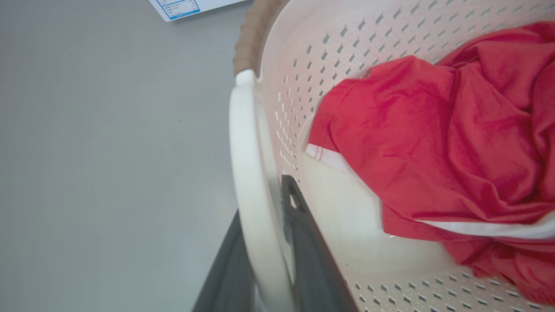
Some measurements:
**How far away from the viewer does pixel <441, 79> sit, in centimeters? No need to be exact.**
18 cm

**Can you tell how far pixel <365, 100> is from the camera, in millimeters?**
190 mm

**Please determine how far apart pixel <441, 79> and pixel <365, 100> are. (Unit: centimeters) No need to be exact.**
7 cm

